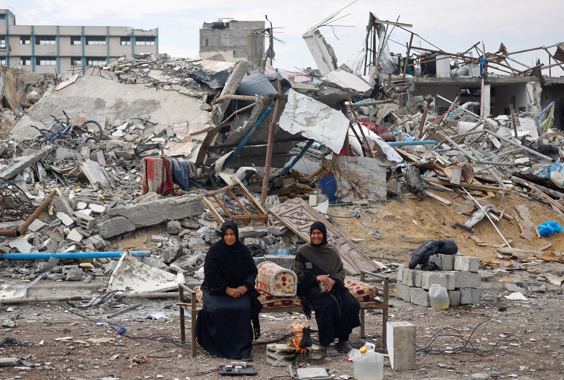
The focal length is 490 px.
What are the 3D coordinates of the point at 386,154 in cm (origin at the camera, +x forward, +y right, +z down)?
(1162, 248, -85)

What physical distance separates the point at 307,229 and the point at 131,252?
3030 mm

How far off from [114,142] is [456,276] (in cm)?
1023

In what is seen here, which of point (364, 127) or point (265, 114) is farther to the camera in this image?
point (364, 127)

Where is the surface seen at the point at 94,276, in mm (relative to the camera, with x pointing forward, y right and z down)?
(7340, -2800, 1295)

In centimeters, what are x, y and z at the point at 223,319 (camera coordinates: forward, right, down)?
(415, -50, 110)

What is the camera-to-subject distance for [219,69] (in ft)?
57.1

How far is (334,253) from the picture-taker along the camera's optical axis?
4539 mm

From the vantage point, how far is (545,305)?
6.35 metres

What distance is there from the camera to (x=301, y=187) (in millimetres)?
11086

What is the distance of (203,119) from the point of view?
14531 millimetres

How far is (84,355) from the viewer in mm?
4090

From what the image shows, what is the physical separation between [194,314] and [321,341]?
1110mm

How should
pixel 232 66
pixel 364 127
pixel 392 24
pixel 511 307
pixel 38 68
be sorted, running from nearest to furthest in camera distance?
1. pixel 511 307
2. pixel 364 127
3. pixel 232 66
4. pixel 392 24
5. pixel 38 68

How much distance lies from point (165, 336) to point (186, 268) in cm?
280

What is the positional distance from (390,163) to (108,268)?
692 cm

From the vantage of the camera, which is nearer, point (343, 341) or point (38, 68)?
point (343, 341)

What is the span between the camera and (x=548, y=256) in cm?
939

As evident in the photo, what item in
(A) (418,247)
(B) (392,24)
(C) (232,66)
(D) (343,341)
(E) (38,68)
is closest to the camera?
(D) (343,341)

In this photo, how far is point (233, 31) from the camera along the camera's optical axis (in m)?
43.9

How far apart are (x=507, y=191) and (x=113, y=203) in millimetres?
8708

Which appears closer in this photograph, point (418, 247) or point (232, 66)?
point (418, 247)

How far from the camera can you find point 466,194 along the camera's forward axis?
11.4m
